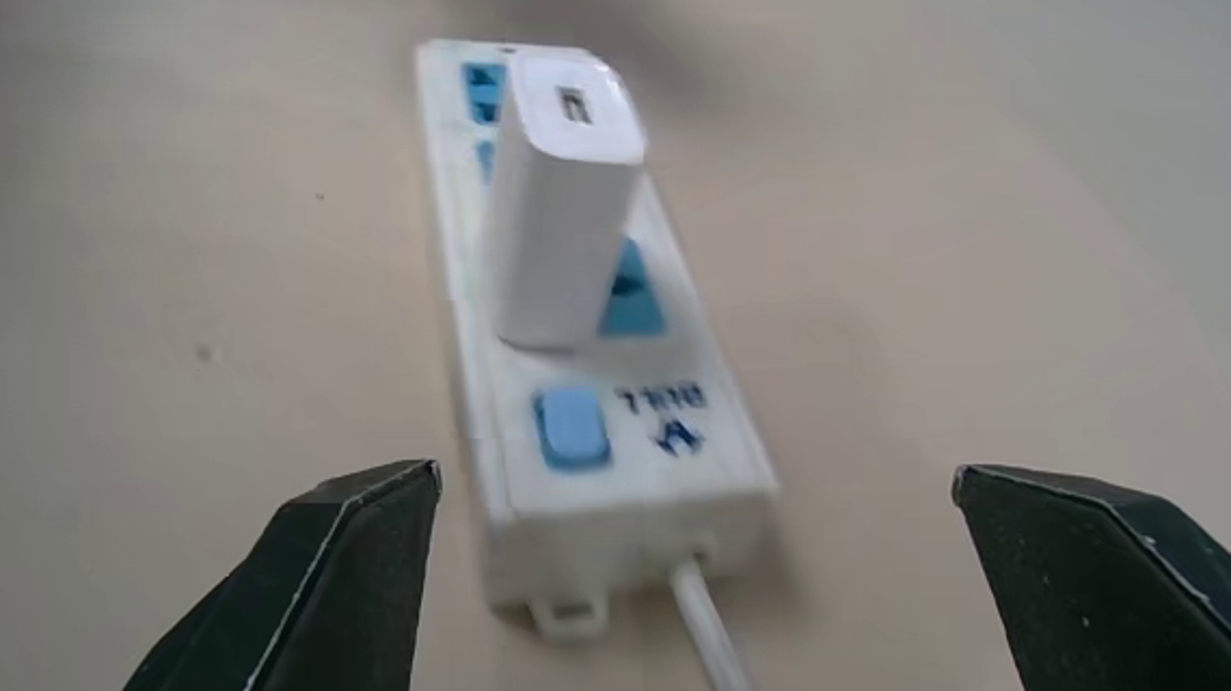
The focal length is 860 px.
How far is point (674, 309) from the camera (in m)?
0.201
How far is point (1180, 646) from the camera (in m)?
0.066
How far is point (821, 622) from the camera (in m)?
0.188
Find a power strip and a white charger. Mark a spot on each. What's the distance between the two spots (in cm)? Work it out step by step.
Power strip: pixel (603, 448), depth ≈ 16.6 cm
White charger: pixel (562, 199), depth ≈ 16.0 cm
Gap in the image plane ≈ 4.8 cm
Depth gap = 16.6 - 16.0 = 0.6 cm
Distance = √(gap in the image plane² + depth gap²) = √(4.8² + 0.6²) = 4.8 cm
